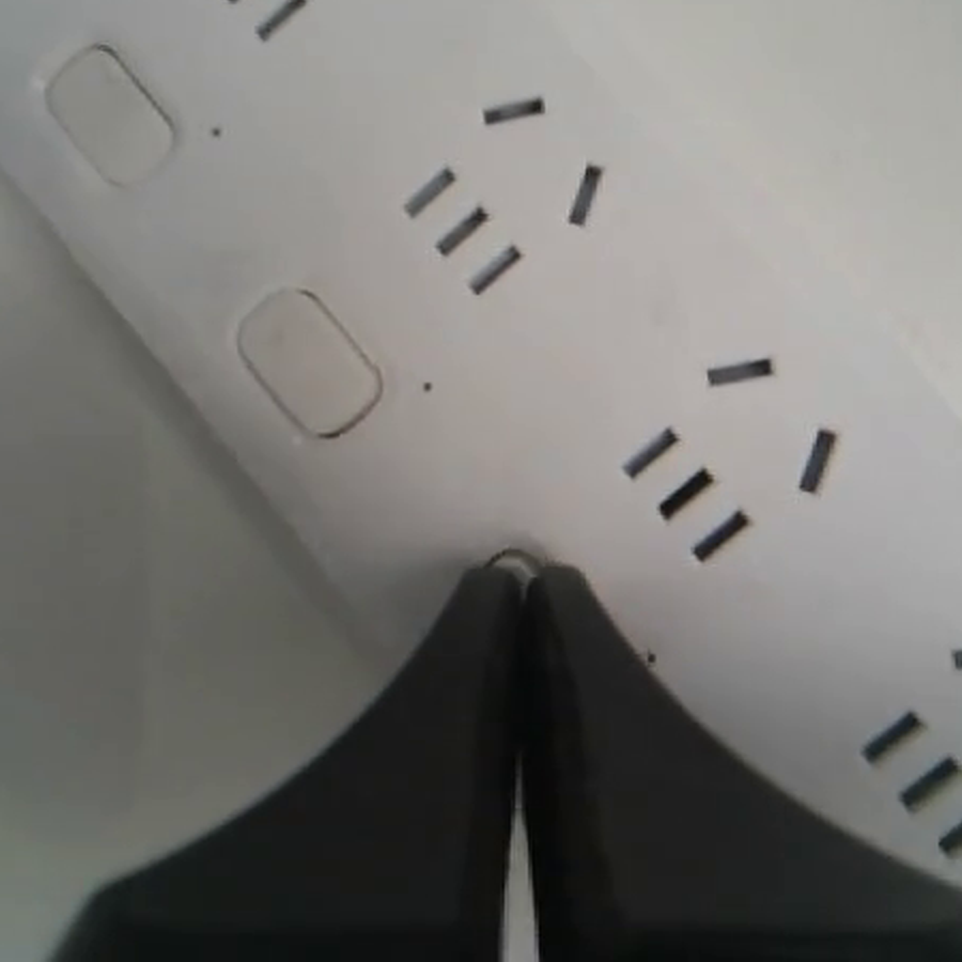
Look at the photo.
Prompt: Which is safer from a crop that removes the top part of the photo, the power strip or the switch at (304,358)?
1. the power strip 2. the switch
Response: 2.

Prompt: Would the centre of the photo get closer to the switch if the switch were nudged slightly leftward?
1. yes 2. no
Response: 2.

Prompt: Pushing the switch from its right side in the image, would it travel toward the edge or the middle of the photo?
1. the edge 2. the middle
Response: 1.

